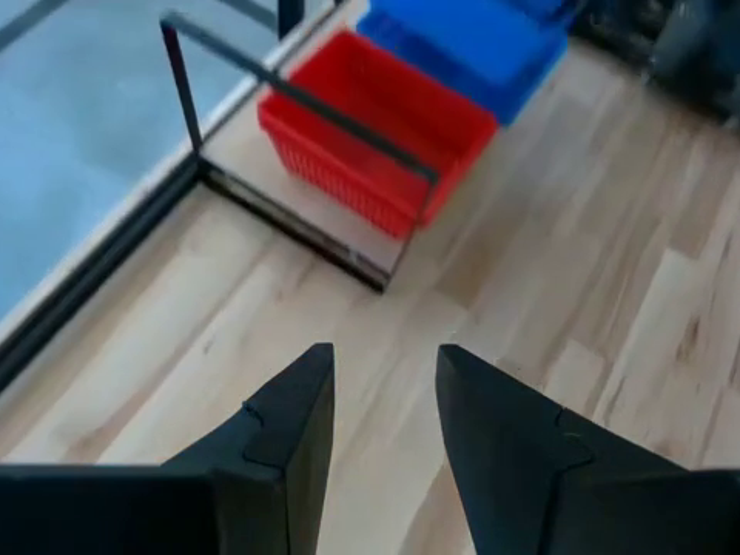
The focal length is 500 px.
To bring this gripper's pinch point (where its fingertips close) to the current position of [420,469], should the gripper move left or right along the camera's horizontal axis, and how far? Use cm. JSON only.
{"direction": "right", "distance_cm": 3.4}

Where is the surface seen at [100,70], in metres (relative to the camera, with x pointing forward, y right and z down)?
(1.525, -0.844, -0.651)

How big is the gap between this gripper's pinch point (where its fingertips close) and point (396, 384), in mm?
317

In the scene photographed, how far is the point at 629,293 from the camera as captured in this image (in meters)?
0.473

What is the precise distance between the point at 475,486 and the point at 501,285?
1.288ft

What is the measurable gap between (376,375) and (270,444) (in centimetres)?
36.2

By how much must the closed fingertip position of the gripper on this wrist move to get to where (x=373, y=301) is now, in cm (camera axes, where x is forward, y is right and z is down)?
(33.3, -0.2, 0.1)

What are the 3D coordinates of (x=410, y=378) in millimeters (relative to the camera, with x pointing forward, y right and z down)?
(421, 34, 85)

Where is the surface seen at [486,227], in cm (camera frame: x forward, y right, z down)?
(48.3, 11.1, -4.8)

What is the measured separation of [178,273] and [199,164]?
0.102m

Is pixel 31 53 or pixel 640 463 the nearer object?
pixel 640 463

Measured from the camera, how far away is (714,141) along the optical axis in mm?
558

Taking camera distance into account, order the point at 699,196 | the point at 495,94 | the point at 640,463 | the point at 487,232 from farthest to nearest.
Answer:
1. the point at 699,196
2. the point at 487,232
3. the point at 495,94
4. the point at 640,463

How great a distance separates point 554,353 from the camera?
1.455 feet

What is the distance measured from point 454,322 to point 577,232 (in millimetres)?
161

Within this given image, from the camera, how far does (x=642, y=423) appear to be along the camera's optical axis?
42.8cm

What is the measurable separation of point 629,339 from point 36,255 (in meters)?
1.389

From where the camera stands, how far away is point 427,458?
400 mm

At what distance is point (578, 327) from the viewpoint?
455 millimetres

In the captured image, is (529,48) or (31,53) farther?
(31,53)

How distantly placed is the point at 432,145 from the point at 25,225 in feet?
4.303

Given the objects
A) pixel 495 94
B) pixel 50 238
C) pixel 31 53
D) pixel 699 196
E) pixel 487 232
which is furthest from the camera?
pixel 31 53

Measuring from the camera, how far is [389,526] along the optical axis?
380mm

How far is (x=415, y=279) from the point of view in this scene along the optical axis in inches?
17.90

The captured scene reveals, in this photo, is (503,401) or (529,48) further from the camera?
(529,48)

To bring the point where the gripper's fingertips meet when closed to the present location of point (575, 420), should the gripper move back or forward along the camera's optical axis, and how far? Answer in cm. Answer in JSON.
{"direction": "back", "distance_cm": 3.7}

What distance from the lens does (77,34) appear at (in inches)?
61.94
